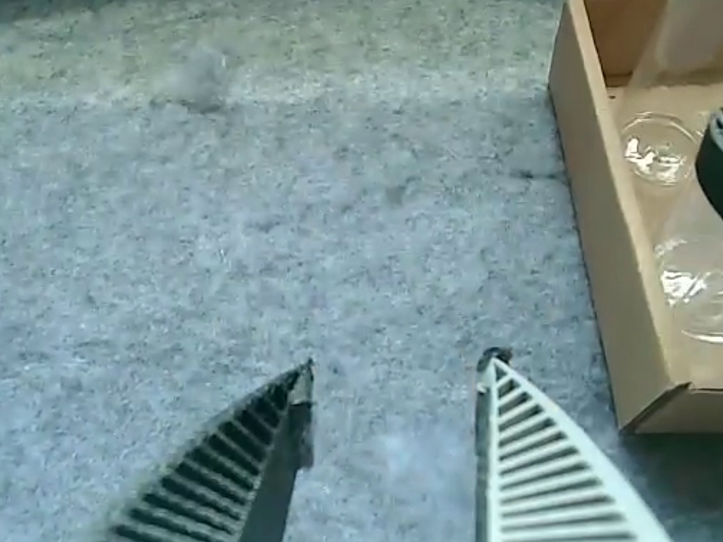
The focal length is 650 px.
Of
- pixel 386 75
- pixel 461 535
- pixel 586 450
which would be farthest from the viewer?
pixel 386 75

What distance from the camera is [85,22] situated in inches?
12.00

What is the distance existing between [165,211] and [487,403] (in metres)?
0.173

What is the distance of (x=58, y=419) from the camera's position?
21.1cm

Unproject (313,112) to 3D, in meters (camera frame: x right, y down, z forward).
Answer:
(-0.020, -0.066, 0.273)

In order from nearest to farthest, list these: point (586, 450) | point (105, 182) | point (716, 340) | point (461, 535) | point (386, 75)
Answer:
point (586, 450), point (461, 535), point (716, 340), point (105, 182), point (386, 75)

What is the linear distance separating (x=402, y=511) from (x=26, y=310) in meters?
0.151

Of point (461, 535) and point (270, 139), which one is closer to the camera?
point (461, 535)

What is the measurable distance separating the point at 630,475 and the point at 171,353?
0.499ft

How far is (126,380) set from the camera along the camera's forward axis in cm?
21.7

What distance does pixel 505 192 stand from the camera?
25.0 cm

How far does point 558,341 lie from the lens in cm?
22.0

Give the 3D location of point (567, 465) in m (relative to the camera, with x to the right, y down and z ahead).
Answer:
(0.030, 0.029, 0.097)

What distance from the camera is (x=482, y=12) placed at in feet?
0.979

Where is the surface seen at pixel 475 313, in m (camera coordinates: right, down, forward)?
(0.039, 0.015, 0.226)

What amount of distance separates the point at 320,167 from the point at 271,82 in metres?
0.052

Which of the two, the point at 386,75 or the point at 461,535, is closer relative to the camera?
the point at 461,535

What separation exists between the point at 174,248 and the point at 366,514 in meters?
0.119

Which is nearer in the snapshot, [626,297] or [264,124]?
[626,297]

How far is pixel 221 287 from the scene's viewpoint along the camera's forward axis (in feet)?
0.766

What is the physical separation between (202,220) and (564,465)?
0.183 meters

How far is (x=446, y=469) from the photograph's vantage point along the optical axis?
0.200 m

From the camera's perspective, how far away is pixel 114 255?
0.792 feet
